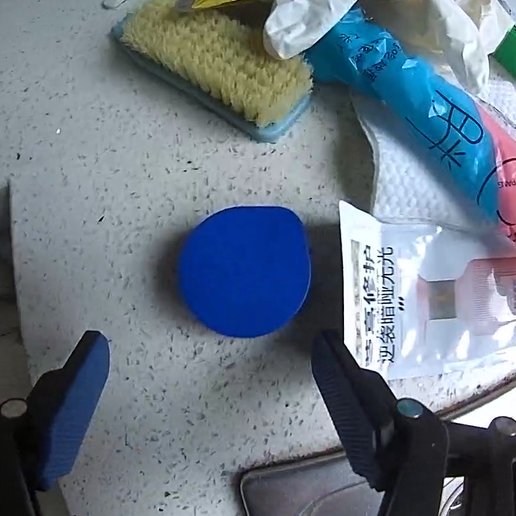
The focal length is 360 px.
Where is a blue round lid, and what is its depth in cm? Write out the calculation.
Pixel: (245, 271)
Edge pixels: (178, 271), (310, 271)
Size in pixels = 310 - 178 = 132 px
Physical size ≈ 4.3 cm
Distance = focal length × physical size / size in pixels = 360 × 4.3 / 132 = 11.7 cm
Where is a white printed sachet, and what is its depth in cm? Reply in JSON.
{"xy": [439, 294], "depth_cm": 13.0}
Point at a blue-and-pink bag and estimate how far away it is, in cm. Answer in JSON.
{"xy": [469, 146], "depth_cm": 11.2}
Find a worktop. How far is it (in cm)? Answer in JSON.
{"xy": [101, 146], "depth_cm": 16.8}
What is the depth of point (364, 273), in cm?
13.1
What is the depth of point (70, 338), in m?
0.150
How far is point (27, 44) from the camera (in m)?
0.196
